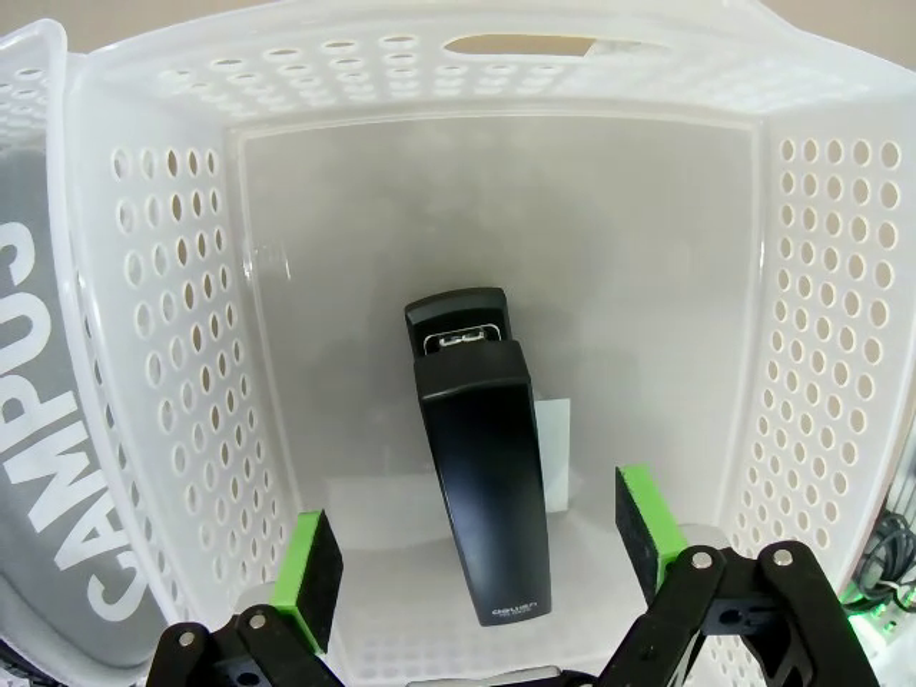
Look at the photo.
Question: What's the actual width across the stapler?
1) 3 centimetres
2) 1 centimetre
Answer: 1

